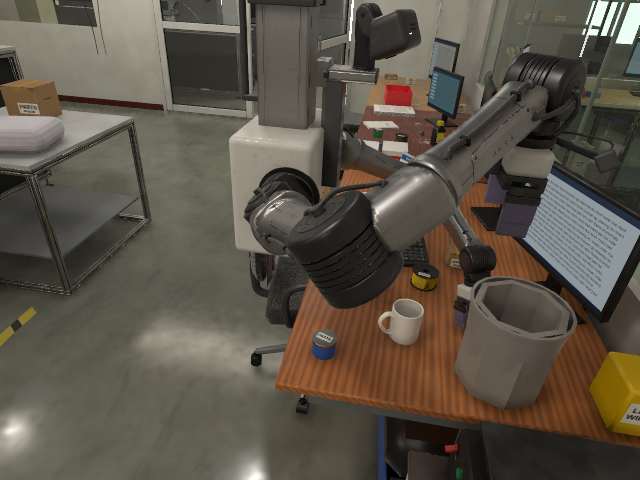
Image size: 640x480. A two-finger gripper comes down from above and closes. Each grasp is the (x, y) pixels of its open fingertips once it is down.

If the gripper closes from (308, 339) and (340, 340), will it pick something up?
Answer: Yes

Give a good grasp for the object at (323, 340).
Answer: [[307, 345], [339, 347]]

